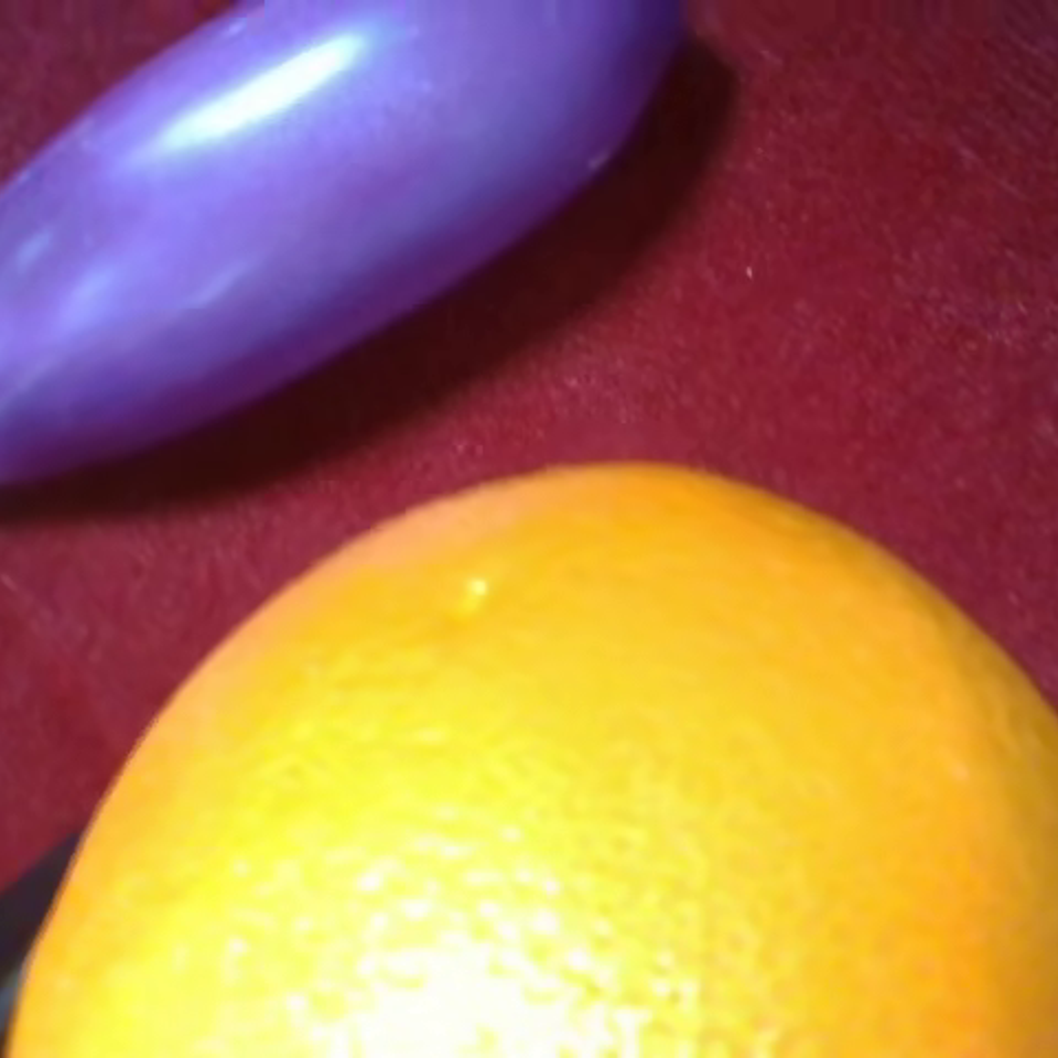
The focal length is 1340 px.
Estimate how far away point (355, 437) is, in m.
0.229
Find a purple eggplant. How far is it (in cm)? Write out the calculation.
Location: (263, 221)
Opposite edges: (147, 62), (325, 358)
Apparent span = sqrt((325 - 147)^2 + (358 - 62)^2) = 345 px
Physical span ≈ 4.8 cm
Distance from the camera = focal length * physical span / apparent span = 1340 * 4.8 / 345 = 18.6 cm
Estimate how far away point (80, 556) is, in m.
0.237
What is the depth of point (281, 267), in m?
0.187
